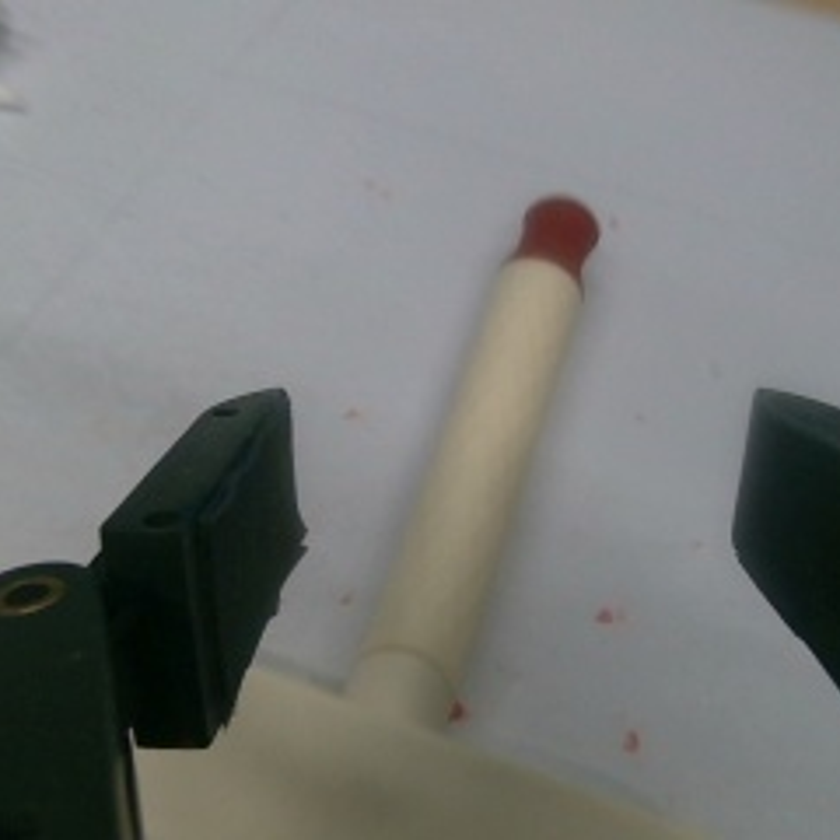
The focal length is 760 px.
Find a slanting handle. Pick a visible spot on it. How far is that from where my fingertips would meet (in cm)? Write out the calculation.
Where the fingertips would meet: at (517, 464), depth ≈ 11.2 cm
Slanting handle: at (418, 638), depth ≈ 15.3 cm
Ahead = object depth − fingertip depth = 15.3 − 11.2 = 4.1 cm
Right of the fingertips ≈ -1.7 cm
Down from the fingertips ≈ 3.8 cm
Distance = √(ahead² + right² + down²) = √(4.1² + (-1.7)² + 3.8²) = 5.8 cm
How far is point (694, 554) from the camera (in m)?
0.179
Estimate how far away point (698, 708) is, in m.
0.159
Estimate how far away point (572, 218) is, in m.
0.217
